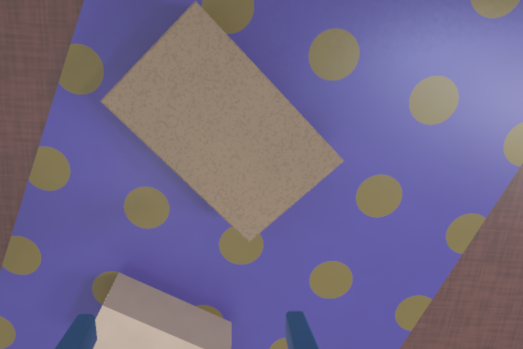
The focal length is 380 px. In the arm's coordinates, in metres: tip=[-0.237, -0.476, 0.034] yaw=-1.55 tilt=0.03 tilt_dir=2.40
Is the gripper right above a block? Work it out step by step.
Block: at (159, 330)
Going straight down, the gripper lands at: (211, 190)
Error right in the image: about -0.026 m
Error up in the image: about -0.064 m
Image right, in the arm's axes = (cos(yaw), sin(yaw)) = (cos(-1.55), sin(-1.55)) = (0.021, -1.000)
Image up, in the arm's axes = (-sin(yaw), cos(yaw)) = (1.000, 0.021)
Move = error right * image right + error up * image up = -0.026 * (0.021, -1.000) + (-0.064) * (1.000, 0.021) = (-0.065, 0.025) m
Target = tip + move = (-0.237, -0.476) + (-0.065, 0.025) = (-0.302, -0.451) m
Distance to move = sqrt((-0.065)^2 + 0.025^2) = 0.070 m
Lined up (within 0.02 m)? 0.070 >= 0.02, so no
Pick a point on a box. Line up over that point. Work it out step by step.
Box: at (221, 124)
Going straight down, the gripper lands at: (211, 190)
Error right in the image: about 0.007 m
Error up in the image: about 0.042 m
Image right, in the arm's axes = (cos(yaw), sin(yaw)) = (cos(-1.55), sin(-1.55)) = (0.021, -1.000)
Image up, in the arm's axes = (-sin(yaw), cos(yaw)) = (1.000, 0.021)
Move = error right * image right + error up * image up = 0.007 * (0.021, -1.000) + 0.042 * (1.000, 0.021) = (0.042, -0.006) m
Target = tip + move = (-0.237, -0.476) + (0.042, -0.006) = (-0.195, -0.482) m
Distance to move = sqrt(0.042^2 + (-0.006)^2) = 0.042 m
Lined up already (within 0.02 m)? 0.042 >= 0.02, so no
